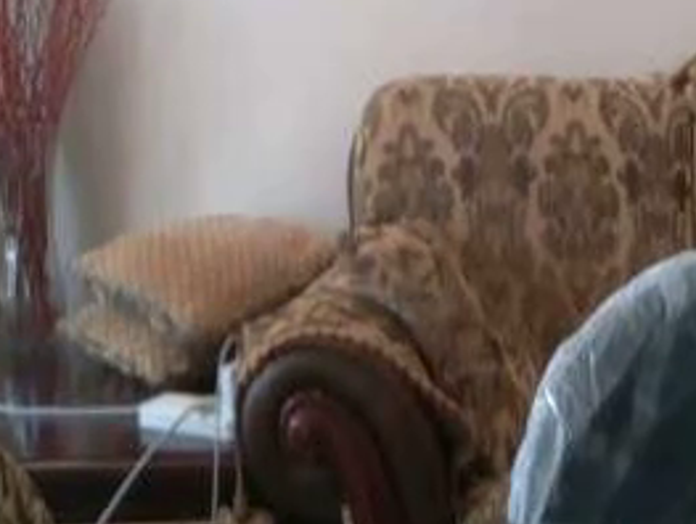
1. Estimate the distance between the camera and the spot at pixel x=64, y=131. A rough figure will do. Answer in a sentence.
The spot at pixel x=64, y=131 appears at a camera distance of 2.3 m.
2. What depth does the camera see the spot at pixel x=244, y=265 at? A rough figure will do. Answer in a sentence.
Along the camera's viewing axis, the spot at pixel x=244, y=265 is 1.8 m out.
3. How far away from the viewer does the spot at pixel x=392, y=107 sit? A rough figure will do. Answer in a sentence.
The spot at pixel x=392, y=107 is at a depth of 1.9 m.
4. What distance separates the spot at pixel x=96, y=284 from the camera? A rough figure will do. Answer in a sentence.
From the viewpoint of this photo, the spot at pixel x=96, y=284 is 1.9 m away.
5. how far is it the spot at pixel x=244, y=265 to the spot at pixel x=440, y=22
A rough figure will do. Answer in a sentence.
Measured point to point, the spot at pixel x=244, y=265 and the spot at pixel x=440, y=22 are 0.7 m apart.
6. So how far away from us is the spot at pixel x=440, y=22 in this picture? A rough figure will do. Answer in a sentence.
The depth at the spot at pixel x=440, y=22 is 2.2 m.
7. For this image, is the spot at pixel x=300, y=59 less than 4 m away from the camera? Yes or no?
yes
